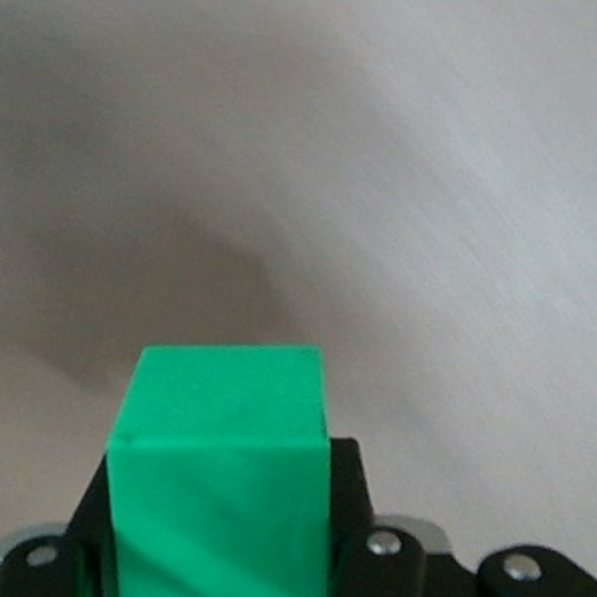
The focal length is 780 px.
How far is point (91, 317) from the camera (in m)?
0.197
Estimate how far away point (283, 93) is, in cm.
18.8
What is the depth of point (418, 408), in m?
0.199
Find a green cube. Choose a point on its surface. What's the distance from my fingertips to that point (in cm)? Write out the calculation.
Where the fingertips would meet: pixel (231, 483), depth ≈ 16.4 cm
Green cube: pixel (218, 446), depth ≈ 12.3 cm
Forward = object depth − fingertip depth = 12.3 − 16.4 = -4.1 cm
Right of the fingertips ≈ 0.1 cm
Down from the fingertips ≈ -2.1 cm
Straight-line distance = √(forward² + right² + down²) = √((-4.1)² + 0.1² + (-2.1)²) = 4.6 cm
